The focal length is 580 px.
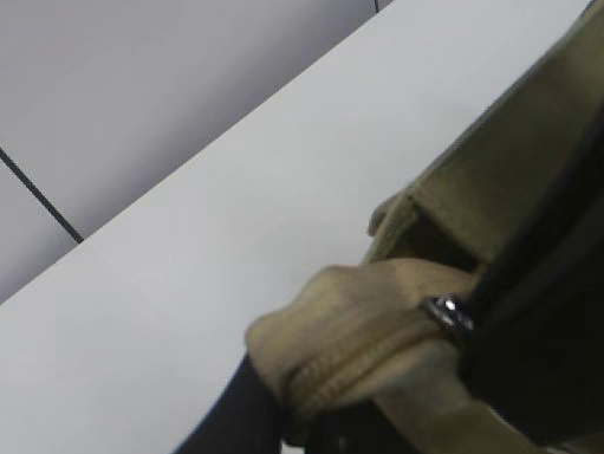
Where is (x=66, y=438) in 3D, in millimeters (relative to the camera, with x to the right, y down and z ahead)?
(-149, 134, 366)

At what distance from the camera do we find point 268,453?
7.7cm

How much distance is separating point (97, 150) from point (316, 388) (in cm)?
44.0

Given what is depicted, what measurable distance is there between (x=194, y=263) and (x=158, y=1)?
0.697ft

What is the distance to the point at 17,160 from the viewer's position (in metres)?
0.439

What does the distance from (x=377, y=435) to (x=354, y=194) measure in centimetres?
36.2

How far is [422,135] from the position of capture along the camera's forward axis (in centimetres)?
46.0

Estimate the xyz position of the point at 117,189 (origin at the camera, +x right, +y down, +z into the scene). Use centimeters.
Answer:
(-16.6, -3.3, 51.8)

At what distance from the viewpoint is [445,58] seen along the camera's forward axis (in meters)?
0.512

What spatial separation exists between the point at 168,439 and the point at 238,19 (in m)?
0.365

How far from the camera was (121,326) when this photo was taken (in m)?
0.412

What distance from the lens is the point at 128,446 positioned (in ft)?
1.160

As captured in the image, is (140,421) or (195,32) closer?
(140,421)

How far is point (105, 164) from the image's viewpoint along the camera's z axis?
498 millimetres

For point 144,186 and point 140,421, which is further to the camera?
point 144,186

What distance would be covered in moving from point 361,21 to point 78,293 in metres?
0.424

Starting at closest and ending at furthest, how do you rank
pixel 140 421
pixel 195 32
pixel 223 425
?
pixel 223 425, pixel 140 421, pixel 195 32

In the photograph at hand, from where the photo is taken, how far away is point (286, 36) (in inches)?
22.94

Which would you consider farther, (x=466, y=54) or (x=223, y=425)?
(x=466, y=54)

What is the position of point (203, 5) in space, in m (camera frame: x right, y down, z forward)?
(-0.084, -0.189, 0.497)

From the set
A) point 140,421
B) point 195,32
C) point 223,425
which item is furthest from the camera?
point 195,32

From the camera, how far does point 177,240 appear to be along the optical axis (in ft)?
1.477
